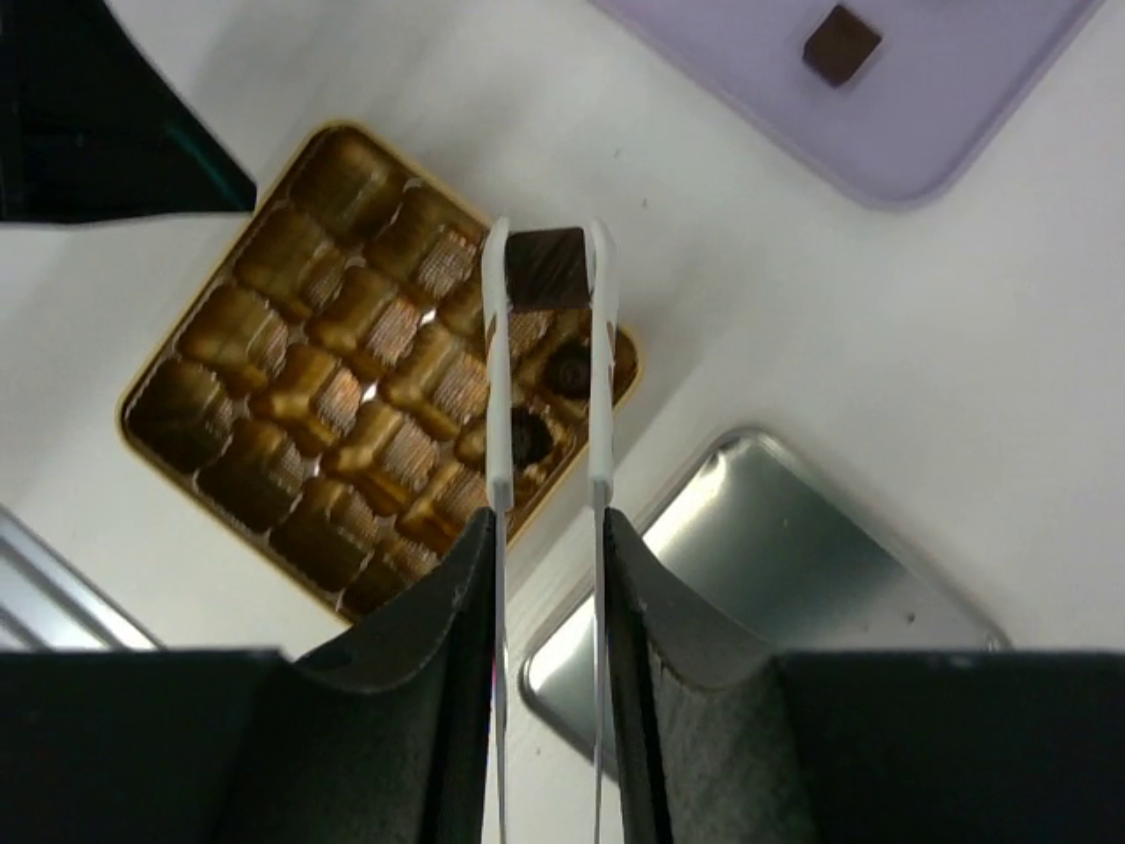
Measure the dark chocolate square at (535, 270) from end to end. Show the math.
Actual size ≈ 2.3 cm
Opposite edges: (507, 273), (588, 267)
Apparent size = √((588 − 507)² + (273 − 267)²) = 81 px
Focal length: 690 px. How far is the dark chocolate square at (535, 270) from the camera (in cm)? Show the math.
Depth = focal length × actual size ÷ apparent size = 690 × 2.3 ÷ 81 = 19.6 cm
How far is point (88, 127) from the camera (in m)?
0.20
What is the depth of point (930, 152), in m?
0.33
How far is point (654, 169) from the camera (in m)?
0.34
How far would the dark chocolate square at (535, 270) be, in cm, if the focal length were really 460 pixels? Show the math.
Depth = focal length × actual size ÷ apparent size = 460 × 2.3 ÷ 81 = 13.1 cm
